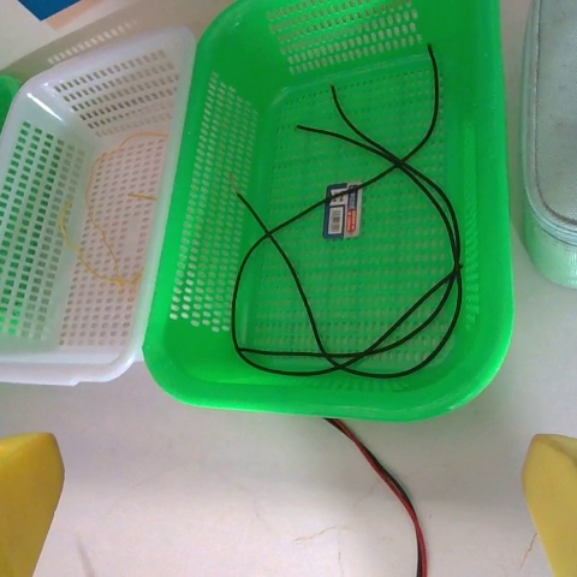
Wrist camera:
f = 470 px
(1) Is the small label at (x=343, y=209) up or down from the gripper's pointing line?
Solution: Down.
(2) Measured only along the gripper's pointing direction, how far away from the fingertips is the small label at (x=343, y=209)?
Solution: 349 millimetres.
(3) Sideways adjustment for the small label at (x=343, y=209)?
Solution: Right 47 millimetres.
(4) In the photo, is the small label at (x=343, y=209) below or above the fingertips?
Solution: Above.
